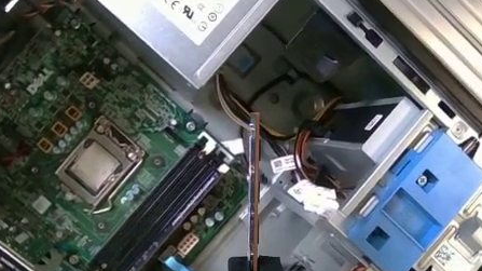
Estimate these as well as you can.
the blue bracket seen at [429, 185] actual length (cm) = 8
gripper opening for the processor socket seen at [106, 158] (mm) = 67
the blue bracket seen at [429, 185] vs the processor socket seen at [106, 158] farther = processor socket
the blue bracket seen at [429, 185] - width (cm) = 4
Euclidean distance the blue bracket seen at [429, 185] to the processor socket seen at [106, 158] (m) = 0.25
